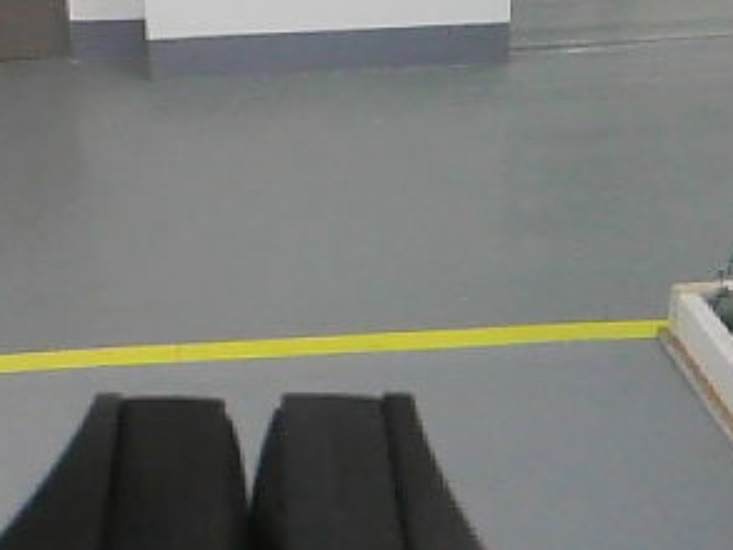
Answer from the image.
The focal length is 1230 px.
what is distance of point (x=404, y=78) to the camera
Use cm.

313 centimeters

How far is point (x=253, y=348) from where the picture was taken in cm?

194 centimeters

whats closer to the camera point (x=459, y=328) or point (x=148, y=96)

point (x=459, y=328)

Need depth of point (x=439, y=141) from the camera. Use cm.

274 centimeters

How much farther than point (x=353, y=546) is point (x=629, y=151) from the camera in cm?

257 centimeters

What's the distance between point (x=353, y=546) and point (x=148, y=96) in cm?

302 centimeters

